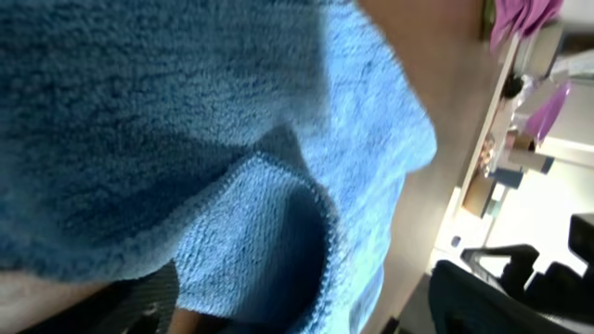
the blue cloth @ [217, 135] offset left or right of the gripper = left 1.0 inches
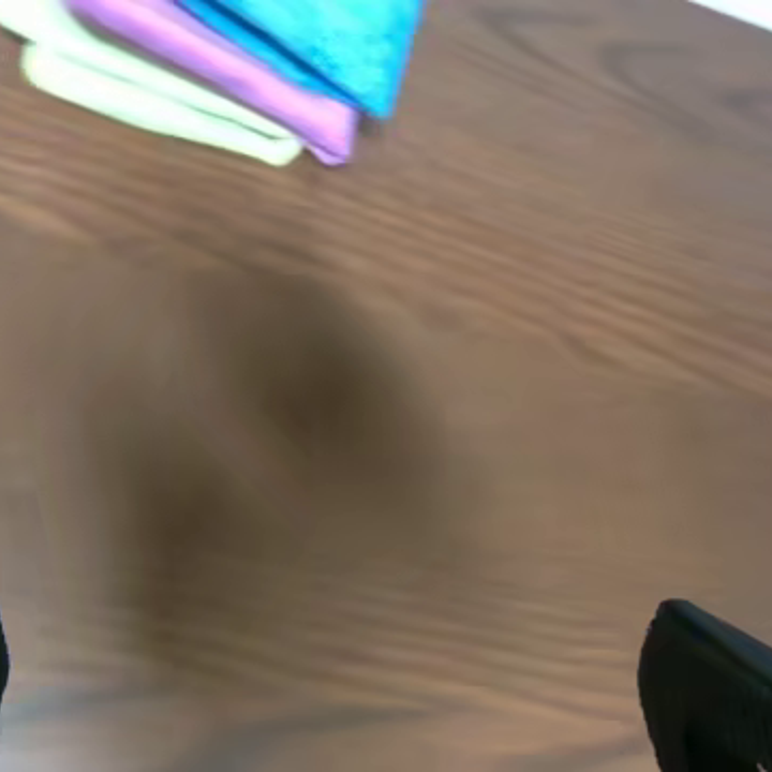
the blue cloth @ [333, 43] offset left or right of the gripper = right 0.3 inches
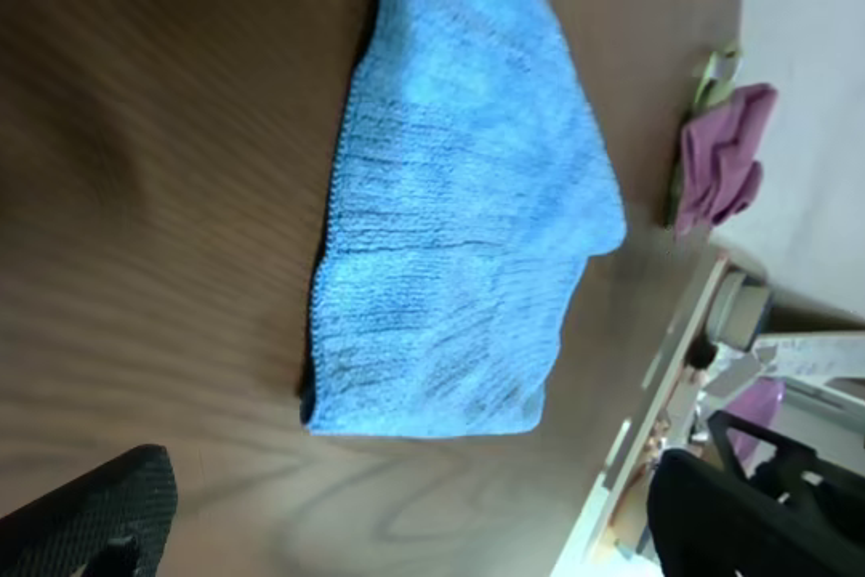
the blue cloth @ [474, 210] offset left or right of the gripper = right 1.4 inches
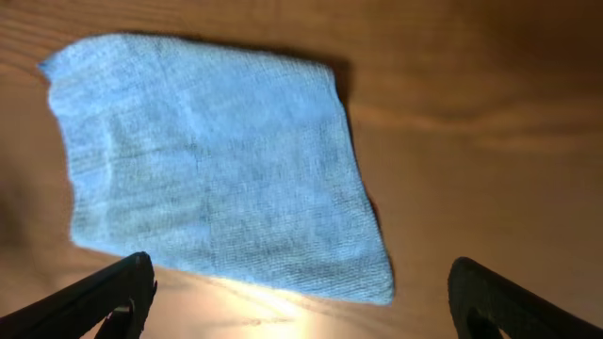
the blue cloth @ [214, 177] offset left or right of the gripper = left 3.1 inches
